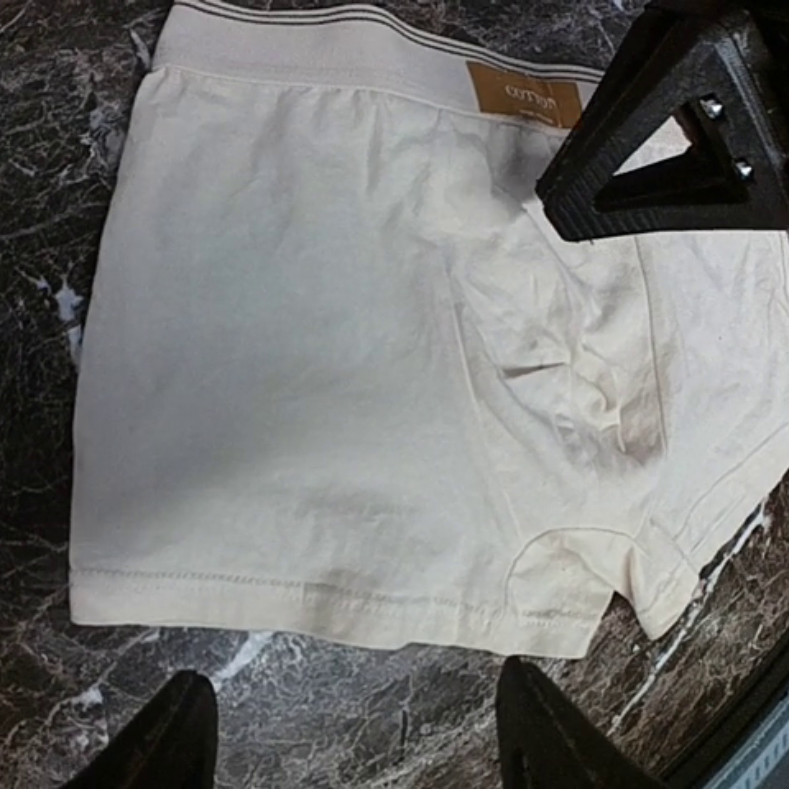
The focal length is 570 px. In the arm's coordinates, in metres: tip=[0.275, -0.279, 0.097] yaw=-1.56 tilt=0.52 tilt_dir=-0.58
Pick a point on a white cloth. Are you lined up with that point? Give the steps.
White cloth: pixel (385, 415)
Spot straight below the gripper: (275, 570)
Gap right in the picture ≈ 0.038 m
Gap up in the picture ≈ 0.049 m
Picture right, in the arm's axes = (cos(yaw), sin(yaw)) = (cos(-1.56), sin(-1.56)) = (0.011, -1.000)
Picture up, in the arm's axes = (-sin(yaw), cos(yaw)) = (1.000, 0.011)
Move = gap right × picture right + gap up × picture up = 0.038 × (0.011, -1.000) + 0.049 × (1.000, 0.011) = (0.049, -0.037) m
Goal = tip + move = (0.275, -0.279) + (0.049, -0.037) = (0.324, -0.316) m
Distance to move = √(0.049² + (-0.037)²) = 0.061 m
Lined up (within 0.02 m)? 0.061 ≥ 0.02, so no
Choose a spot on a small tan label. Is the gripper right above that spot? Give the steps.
Small tan label: pixel (549, 102)
Spot straight below the gripper: (275, 570)
Gap right in the picture ≈ 0.114 m
Gap up in the picture ≈ 0.174 m
Picture right, in the arm's axes = (cos(yaw), sin(yaw)) = (cos(-1.56), sin(-1.56)) = (0.011, -1.000)
Picture up, in the arm's axes = (-sin(yaw), cos(yaw)) = (1.000, 0.011)
Move = gap right × picture right + gap up × picture up = 0.114 × (0.011, -1.000) + 0.174 × (1.000, 0.011) = (0.175, -0.112) m
Goal = tip + move = (0.275, -0.279) + (0.175, -0.112) = (0.450, -0.391) m
Distance to move = √(0.175² + (-0.112)²) = 0.208 m
Lined up (within 0.02 m)? 0.208 ≥ 0.02, so no
